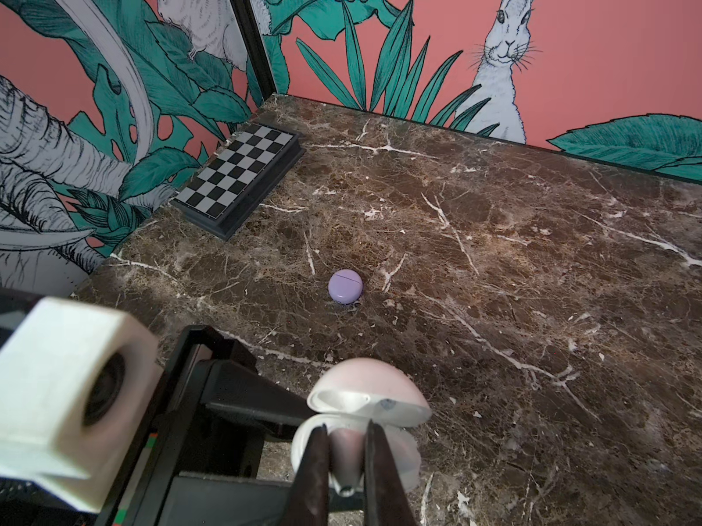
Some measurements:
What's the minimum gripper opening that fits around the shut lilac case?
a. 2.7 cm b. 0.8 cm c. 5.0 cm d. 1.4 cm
c
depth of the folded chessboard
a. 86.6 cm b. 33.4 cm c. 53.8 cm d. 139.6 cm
c
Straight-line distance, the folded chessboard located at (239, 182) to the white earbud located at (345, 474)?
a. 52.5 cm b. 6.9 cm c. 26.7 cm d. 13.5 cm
a
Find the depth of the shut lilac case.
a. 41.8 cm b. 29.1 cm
a
